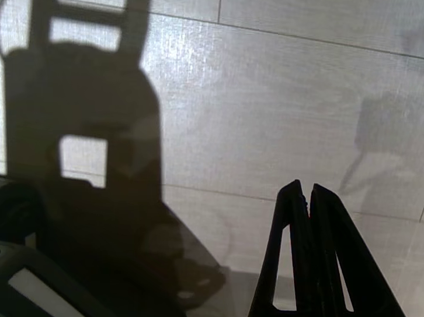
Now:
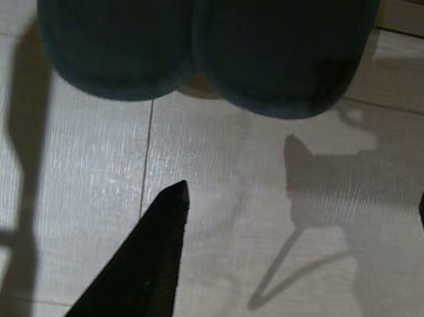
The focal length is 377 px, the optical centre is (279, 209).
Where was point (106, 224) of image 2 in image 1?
out of view
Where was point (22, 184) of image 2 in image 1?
out of view
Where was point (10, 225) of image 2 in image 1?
out of view
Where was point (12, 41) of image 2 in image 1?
out of view
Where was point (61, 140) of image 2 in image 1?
out of view
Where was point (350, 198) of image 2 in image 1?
out of view
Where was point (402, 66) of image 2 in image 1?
out of view
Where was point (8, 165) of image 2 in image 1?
out of view
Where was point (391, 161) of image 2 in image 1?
out of view
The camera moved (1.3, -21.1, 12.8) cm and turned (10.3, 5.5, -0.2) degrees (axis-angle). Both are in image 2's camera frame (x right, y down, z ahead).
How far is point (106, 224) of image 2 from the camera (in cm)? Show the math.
Same point in image 1: out of view, so can't triangulate
Depth by eye ≈ 27.6 cm
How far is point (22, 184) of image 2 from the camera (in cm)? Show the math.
Same point in image 1: out of view, so can't triangulate
Depth by eye ≈ 26.6 cm
